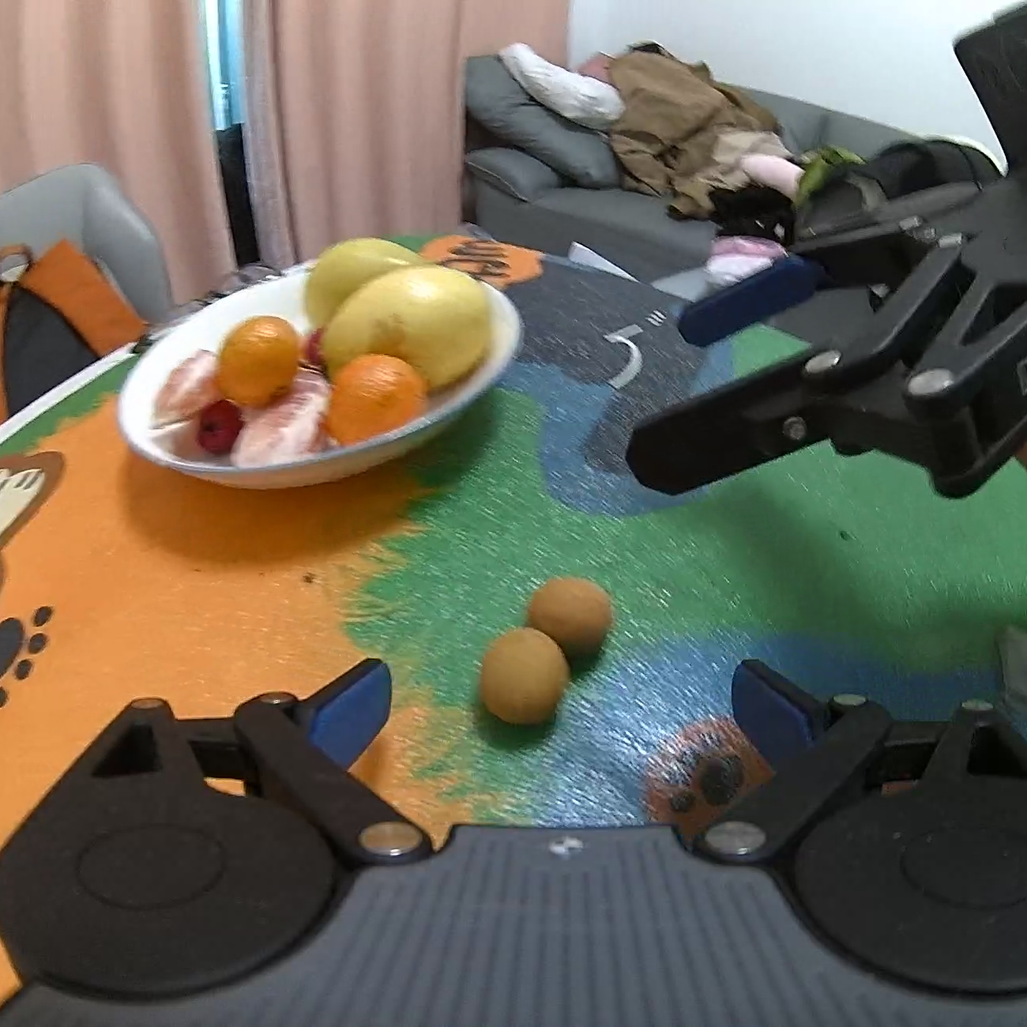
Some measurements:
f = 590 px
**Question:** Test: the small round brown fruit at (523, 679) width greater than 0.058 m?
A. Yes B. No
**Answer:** B. No

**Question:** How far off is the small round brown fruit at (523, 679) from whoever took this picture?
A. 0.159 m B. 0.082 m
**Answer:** A. 0.159 m

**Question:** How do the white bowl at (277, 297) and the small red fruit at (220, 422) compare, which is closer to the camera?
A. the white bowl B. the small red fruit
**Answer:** B. the small red fruit

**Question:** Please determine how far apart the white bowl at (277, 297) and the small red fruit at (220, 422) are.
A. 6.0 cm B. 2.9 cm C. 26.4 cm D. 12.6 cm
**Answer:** D. 12.6 cm

